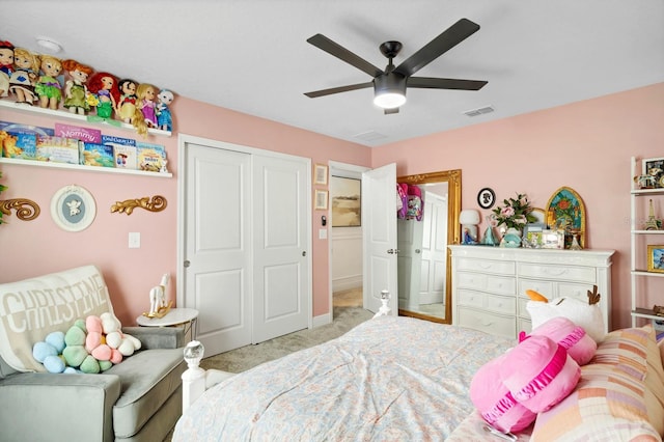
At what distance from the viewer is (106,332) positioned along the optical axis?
1.96 m

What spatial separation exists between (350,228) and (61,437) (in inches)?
201

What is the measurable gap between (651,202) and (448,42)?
253 cm

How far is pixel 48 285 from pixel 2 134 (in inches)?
43.5

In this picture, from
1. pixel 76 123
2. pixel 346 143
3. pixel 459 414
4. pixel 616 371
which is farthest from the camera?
pixel 346 143

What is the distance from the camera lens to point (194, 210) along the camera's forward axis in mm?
3016

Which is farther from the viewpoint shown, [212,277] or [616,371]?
[212,277]

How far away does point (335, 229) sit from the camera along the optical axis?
5.96 meters

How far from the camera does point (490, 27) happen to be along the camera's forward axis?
190 cm

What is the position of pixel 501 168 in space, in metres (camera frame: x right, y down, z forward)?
(1.97, -0.61, 3.58)

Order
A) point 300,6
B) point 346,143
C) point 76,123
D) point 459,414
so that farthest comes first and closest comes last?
1. point 346,143
2. point 76,123
3. point 300,6
4. point 459,414

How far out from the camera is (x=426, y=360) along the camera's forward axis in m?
1.50

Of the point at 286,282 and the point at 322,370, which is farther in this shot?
the point at 286,282

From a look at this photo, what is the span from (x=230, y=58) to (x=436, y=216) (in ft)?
10.1

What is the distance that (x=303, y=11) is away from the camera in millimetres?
1756

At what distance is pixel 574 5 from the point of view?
5.62 ft

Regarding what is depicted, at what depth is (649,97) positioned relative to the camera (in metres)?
2.69

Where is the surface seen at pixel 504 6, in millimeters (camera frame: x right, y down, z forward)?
(959, -1190, 1713)

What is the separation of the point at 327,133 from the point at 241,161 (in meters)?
1.29

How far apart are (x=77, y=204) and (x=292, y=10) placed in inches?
83.1

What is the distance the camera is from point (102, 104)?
7.99 feet

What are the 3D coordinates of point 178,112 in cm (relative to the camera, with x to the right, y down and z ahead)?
(-144, -102, 290)

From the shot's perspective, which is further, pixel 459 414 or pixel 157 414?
pixel 157 414
